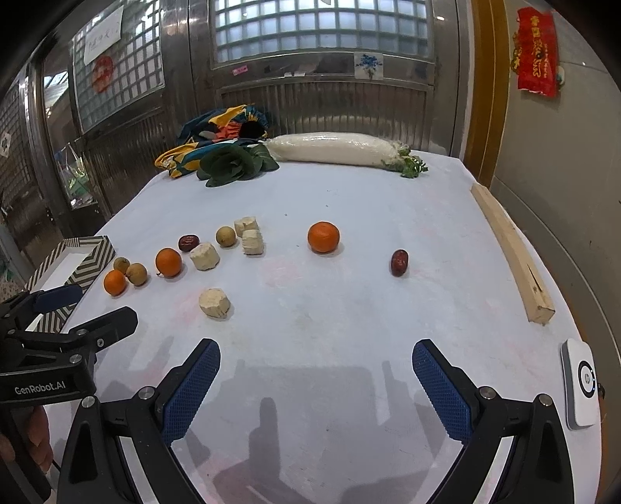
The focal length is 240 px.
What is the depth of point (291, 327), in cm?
19.4
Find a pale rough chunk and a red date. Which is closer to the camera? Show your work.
Pale rough chunk: pixel (214, 303), depth ≈ 19.3 cm
Red date: pixel (399, 258), depth ≈ 22.3 cm
Comparison: 19.3 < 22.3
Closer to the camera: pale rough chunk
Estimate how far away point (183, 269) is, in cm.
25.3
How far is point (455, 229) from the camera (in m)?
0.29
